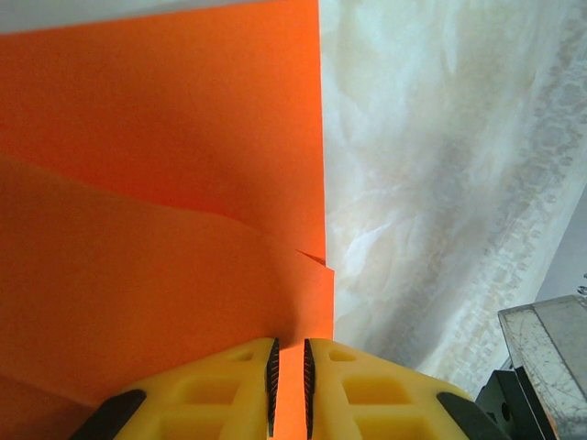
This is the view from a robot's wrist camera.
Give the depth of the small step seen at (322,263) relative to the camera. [meters] Answer: Around 0.097 m.
Give the depth of the point at (230,116) relative to the camera. [meters] Answer: Around 0.066 m.
Give the depth of the point at (489,170) relative to the camera. [meters] Answer: Around 0.167 m.
Give the depth of the point at (498,126) relative to the camera. [meters] Answer: Around 0.155 m.
Give the depth of the point at (369,25) relative to the camera. [meters] Answer: Around 0.077 m.
Give the depth of the point at (91,302) relative to the camera. [meters] Answer: Around 0.062 m.
